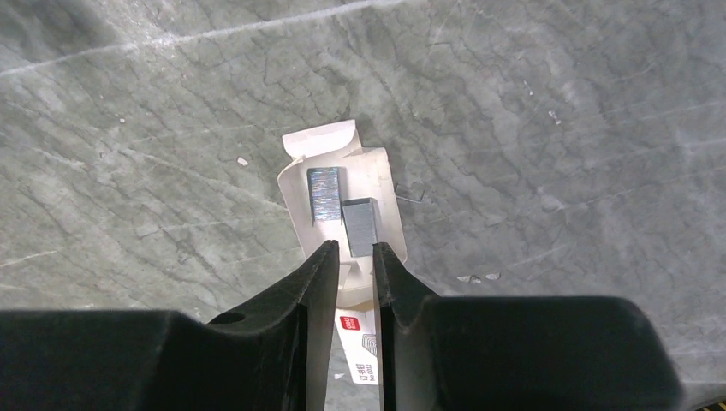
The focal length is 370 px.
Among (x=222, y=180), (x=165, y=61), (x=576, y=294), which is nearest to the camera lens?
(x=165, y=61)

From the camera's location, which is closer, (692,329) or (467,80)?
(467,80)

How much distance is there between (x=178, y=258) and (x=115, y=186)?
42 mm

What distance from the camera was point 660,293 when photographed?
0.191 metres

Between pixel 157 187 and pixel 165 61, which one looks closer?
pixel 165 61

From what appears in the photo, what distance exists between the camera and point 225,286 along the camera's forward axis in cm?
18.3

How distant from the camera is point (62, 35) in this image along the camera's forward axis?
0.433ft

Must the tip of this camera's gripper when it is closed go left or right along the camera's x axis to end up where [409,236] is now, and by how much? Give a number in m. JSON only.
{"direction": "right", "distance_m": 0.024}

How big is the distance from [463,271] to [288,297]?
0.114 m

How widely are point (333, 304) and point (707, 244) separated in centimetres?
18.4

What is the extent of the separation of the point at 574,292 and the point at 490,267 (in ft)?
0.160

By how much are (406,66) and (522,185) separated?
0.238 feet

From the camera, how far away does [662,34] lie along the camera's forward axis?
137mm

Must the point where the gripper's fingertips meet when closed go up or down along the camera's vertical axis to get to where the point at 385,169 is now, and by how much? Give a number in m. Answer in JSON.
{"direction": "up", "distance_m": 0.033}

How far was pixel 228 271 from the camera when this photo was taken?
17.9cm

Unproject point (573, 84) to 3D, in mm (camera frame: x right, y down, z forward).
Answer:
(79, -47, 144)

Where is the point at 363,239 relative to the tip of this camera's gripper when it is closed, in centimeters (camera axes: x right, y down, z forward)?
(0.3, -0.3, 1.1)

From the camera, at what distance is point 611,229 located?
174 mm

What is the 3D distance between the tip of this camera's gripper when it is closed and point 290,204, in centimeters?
3.5

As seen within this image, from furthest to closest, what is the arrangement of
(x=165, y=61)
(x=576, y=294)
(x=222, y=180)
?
(x=576, y=294), (x=222, y=180), (x=165, y=61)

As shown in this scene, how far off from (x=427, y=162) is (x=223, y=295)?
12.0cm

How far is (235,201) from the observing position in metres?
0.162

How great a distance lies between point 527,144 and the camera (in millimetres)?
154

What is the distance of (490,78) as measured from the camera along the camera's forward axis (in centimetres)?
14.2

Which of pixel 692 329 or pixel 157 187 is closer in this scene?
pixel 157 187

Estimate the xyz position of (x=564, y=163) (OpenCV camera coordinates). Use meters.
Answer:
(0.084, -0.017, 0.158)

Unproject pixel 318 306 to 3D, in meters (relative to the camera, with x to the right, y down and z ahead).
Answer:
(-0.013, 0.027, 0.097)
